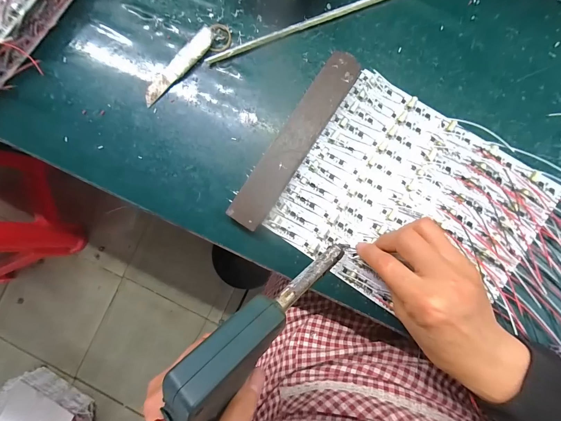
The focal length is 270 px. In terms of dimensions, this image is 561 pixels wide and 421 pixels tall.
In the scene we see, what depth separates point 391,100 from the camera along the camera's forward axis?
28.4 centimetres

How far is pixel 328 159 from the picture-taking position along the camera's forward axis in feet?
0.93

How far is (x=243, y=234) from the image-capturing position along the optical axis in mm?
281

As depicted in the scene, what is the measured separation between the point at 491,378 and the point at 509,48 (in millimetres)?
320

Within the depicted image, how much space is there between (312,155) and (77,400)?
1.24 metres

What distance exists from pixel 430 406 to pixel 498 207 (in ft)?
0.71

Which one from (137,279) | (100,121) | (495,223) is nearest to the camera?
(495,223)

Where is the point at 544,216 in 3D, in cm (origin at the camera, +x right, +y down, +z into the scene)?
(25.6, 0.6, 26.4)

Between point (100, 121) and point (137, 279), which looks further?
point (137, 279)

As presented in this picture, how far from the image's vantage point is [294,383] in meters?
0.32

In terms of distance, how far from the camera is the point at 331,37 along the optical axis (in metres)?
0.29

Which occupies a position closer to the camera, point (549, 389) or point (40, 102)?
point (549, 389)

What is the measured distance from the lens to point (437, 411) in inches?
11.17

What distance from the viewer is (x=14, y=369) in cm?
117.5

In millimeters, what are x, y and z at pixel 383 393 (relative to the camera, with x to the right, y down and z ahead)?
(111, 197, 293)

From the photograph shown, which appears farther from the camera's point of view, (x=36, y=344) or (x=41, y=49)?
(x=36, y=344)

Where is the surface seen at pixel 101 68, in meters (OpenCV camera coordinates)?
(-0.199, -0.158, 0.303)

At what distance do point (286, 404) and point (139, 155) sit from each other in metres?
0.32

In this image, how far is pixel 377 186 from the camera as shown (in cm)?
27.8

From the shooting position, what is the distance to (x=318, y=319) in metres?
0.35

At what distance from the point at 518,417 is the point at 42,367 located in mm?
1413

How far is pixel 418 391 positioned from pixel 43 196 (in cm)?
111.9

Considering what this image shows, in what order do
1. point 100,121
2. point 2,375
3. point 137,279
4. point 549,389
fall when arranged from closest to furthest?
1. point 549,389
2. point 100,121
3. point 137,279
4. point 2,375
